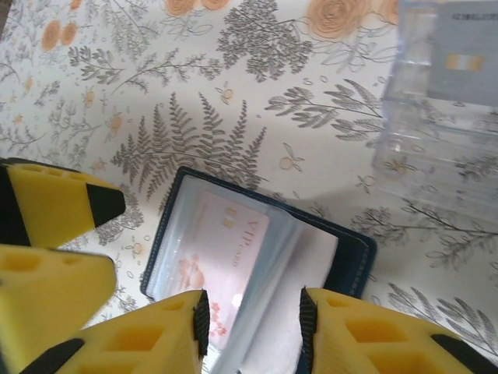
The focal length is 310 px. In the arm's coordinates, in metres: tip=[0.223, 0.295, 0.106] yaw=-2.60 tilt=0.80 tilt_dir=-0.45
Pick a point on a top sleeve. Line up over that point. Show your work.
Top sleeve: at (226, 249)
Spot straight below the gripper: (328, 279)
Error right in the image ≈ -0.064 m
Error up in the image ≈ 0.016 m
Image right, in the arm's axes = (cos(yaw), sin(yaw)) = (cos(-2.60), sin(-2.60)) = (-0.857, -0.516)
Image up, in the arm's axes = (-sin(yaw), cos(yaw)) = (0.516, -0.857)
Move = error right × image right + error up × image up = -0.064 × (-0.857, -0.516) + 0.016 × (0.516, -0.857) = (0.063, 0.019) m
New position = tip + move = (0.223, 0.295) + (0.063, 0.019) = (0.286, 0.314) m
Length of the move = √(0.063² + 0.019²) = 0.066 m
Lined up already (within 0.02 m)? 0.066 ≥ 0.02, so no
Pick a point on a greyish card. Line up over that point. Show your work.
Greyish card: at (467, 54)
Spot straight below the gripper: (328, 279)
Error right in the image ≈ 0.069 m
Error up in the image ≈ 0.082 m
Image right, in the arm's axes = (cos(yaw), sin(yaw)) = (cos(-2.60), sin(-2.60)) = (-0.857, -0.516)
Image up, in the arm's axes = (-sin(yaw), cos(yaw)) = (0.516, -0.857)
Move = error right × image right + error up × image up = 0.069 × (-0.857, -0.516) + 0.082 × (0.516, -0.857) = (-0.017, -0.106) m
New position = tip + move = (0.223, 0.295) + (-0.017, -0.106) = (0.206, 0.189) m
Length of the move = √((-0.017)² + (-0.106)²) = 0.107 m
Lined up already (within 0.02 m)? 0.107 ≥ 0.02, so no
